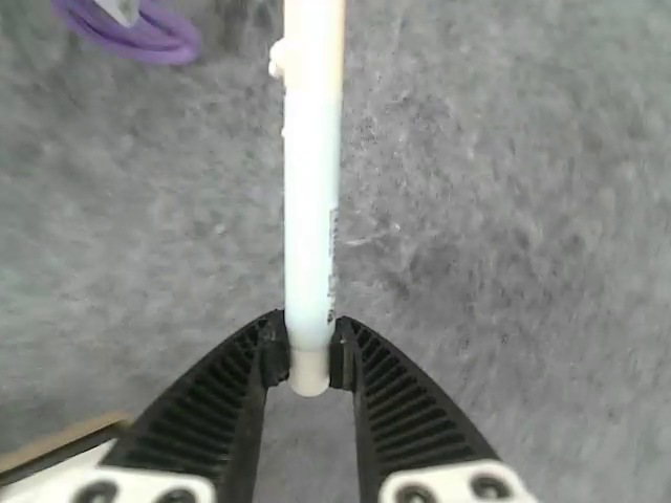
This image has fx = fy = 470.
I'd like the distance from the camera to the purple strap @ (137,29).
It's roughly 19.7 cm from the lens.

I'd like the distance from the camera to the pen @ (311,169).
It's roughly 10.6 cm from the lens.

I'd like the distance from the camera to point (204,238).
It's roughly 21.7 cm from the lens.

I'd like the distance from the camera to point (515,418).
It's roughly 25.5 cm from the lens.

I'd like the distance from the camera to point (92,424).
It's roughly 20.7 cm from the lens.

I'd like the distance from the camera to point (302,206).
It's roughly 11.0 cm from the lens.

